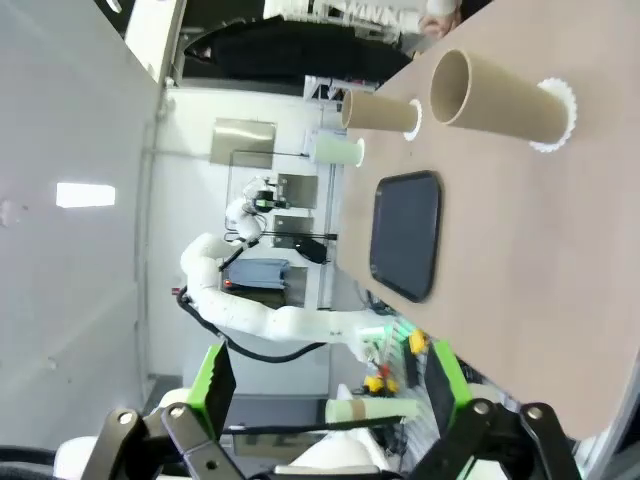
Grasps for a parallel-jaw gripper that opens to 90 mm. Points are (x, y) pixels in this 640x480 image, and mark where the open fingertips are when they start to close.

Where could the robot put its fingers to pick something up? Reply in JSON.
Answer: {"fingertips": [[478, 135], [491, 53]]}

